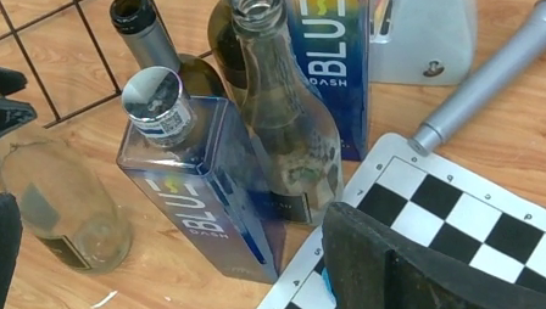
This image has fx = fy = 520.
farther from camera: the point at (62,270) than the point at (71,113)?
No
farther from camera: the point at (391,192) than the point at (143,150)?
Yes
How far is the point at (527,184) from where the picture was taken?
About 539mm
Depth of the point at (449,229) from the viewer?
About 528mm
